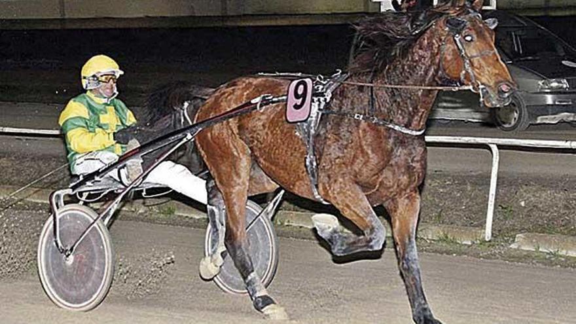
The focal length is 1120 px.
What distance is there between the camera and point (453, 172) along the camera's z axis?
35.5 feet

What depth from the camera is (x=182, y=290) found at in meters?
7.24

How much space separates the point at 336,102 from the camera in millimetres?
6156

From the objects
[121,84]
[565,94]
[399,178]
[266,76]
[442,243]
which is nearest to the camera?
[399,178]

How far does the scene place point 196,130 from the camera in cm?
683

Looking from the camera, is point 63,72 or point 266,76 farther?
point 63,72

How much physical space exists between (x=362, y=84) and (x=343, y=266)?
214cm

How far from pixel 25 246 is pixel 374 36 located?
12.1 ft

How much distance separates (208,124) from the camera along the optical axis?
6.76m

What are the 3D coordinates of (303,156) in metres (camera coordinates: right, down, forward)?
(0.09, -0.03, 6.22)

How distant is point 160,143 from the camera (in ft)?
22.8

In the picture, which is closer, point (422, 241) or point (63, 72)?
point (422, 241)

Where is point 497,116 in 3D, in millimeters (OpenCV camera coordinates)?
(2676, -586, 14297)

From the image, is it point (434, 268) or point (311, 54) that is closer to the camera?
point (434, 268)

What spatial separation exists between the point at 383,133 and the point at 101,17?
26.0 m

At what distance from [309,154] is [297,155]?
11cm

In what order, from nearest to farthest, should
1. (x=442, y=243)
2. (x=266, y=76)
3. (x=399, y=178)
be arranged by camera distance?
(x=399, y=178) < (x=266, y=76) < (x=442, y=243)

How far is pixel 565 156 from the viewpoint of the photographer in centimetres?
1130

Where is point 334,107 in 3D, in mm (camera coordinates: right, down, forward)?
(254, -302, 6145)

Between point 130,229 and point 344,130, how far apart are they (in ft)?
12.6

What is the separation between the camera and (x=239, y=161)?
6758 millimetres

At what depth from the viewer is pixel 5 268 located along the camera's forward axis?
25.9ft

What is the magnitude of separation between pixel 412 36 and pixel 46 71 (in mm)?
21718
